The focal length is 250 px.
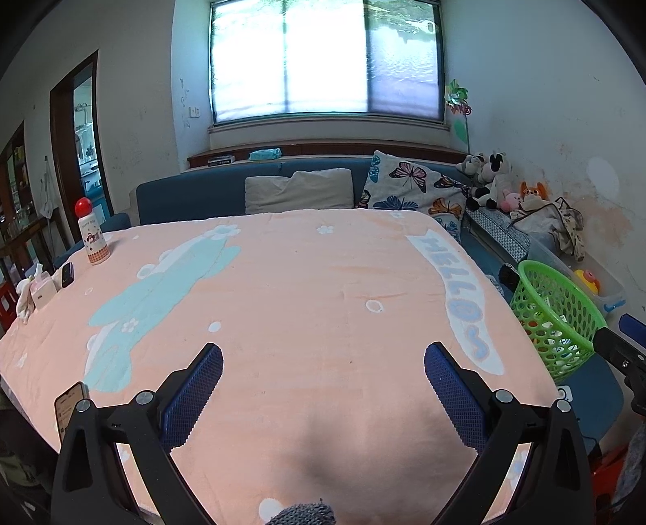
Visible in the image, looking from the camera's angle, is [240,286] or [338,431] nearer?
[338,431]

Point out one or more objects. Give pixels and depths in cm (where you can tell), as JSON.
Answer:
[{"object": "pink-covered table", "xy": [305, 291], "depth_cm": 38.8}, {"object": "phone", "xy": [69, 404]}, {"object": "red-capped bottle", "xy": [91, 233]}, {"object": "small tissue box", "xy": [40, 289]}]

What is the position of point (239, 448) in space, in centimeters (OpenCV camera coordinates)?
(-7.9, 17.2, 17.7)

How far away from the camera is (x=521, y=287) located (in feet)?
1.132

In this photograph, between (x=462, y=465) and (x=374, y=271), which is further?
(x=374, y=271)

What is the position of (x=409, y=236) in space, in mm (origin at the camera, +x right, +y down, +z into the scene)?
(200, -61, 557)

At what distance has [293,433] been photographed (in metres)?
0.195

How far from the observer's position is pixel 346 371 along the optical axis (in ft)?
0.852

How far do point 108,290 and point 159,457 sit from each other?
54.9cm

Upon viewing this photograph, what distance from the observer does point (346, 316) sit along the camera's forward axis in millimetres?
336

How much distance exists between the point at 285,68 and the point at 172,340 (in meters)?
2.219

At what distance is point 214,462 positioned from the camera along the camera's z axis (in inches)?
6.30

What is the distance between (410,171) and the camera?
1225 millimetres

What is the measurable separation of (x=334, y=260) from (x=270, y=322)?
0.185 meters

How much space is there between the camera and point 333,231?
22.83 inches

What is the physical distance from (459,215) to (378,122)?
109.5cm

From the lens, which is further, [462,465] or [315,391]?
[315,391]

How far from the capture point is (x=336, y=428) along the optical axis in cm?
20.0
